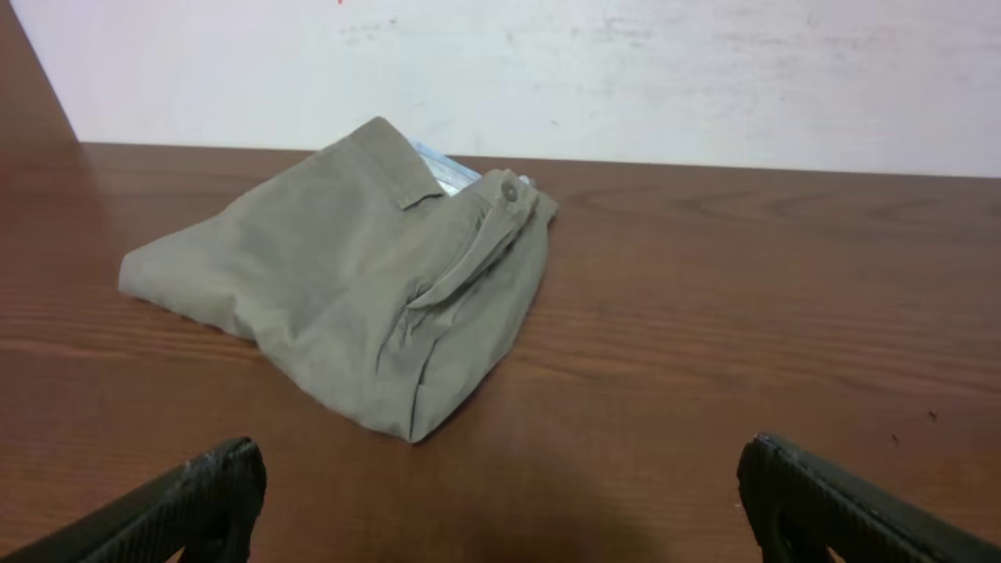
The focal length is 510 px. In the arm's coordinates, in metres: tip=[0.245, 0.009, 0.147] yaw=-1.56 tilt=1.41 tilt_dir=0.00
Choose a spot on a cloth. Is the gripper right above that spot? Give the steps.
Cloth: at (394, 274)
Going straight down, the gripper lands: below the image
Error right in the image ~ -0.064 m
Error up in the image ~ 0.208 m
Image right, in the arm's axes = (cos(yaw), sin(yaw)) = (cos(-1.56), sin(-1.56)) = (0.011, -1.000)
Image up, in the arm's axes = (-sin(yaw), cos(yaw)) = (1.000, 0.011)
Move = error right * image right + error up * image up = -0.064 * (0.011, -1.000) + 0.208 * (1.000, 0.011) = (0.207, 0.066) m
Goal = tip + move = (0.245, 0.009) + (0.207, 0.066) = (0.452, 0.075) m
Length of the move = sqrt(0.207**2 + 0.066**2) = 0.217 m
Lined up (within 0.02 m)? 0.217 >= 0.02, so no
